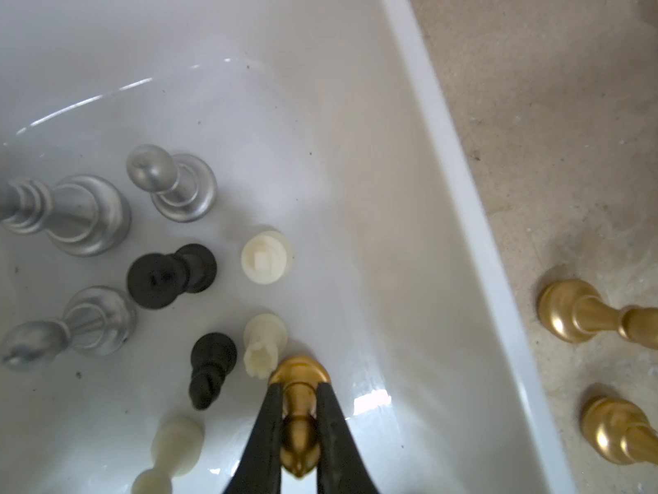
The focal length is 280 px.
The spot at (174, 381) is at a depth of 10.9 cm.
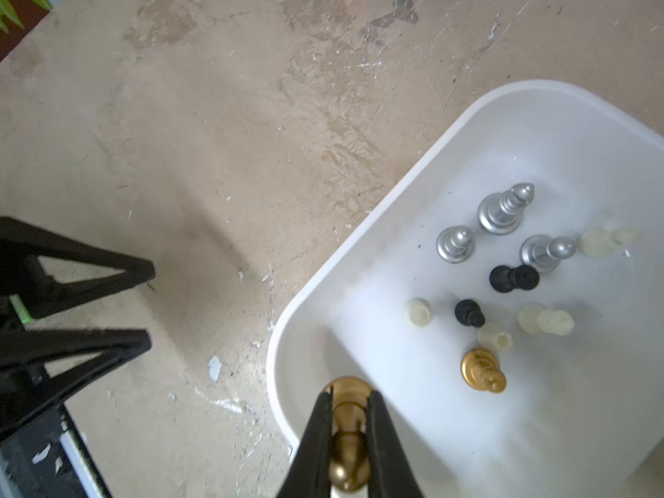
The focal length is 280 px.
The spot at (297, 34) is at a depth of 27.7 cm.
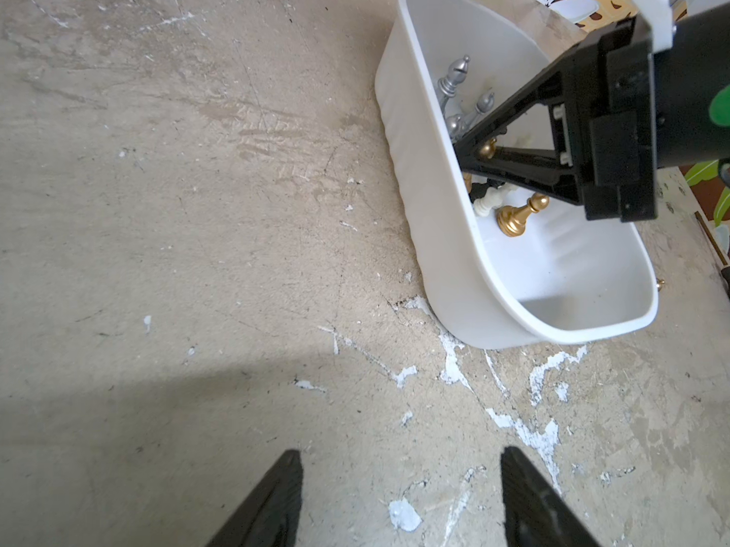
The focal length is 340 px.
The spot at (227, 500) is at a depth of 13.7 cm.
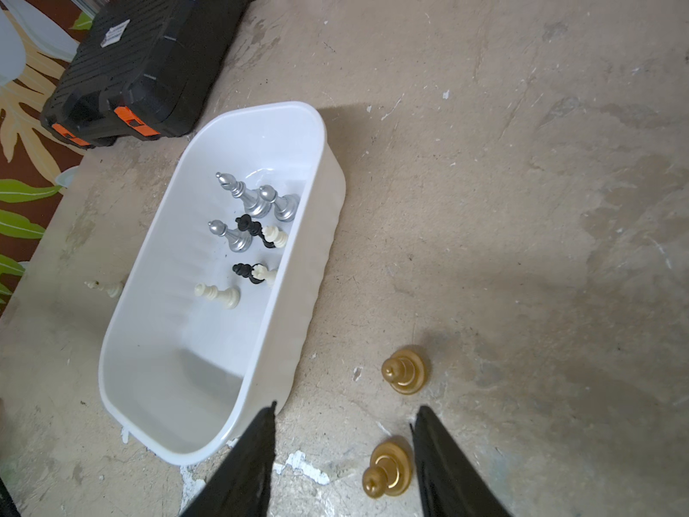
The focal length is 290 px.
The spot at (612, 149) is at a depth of 18.3 cm.
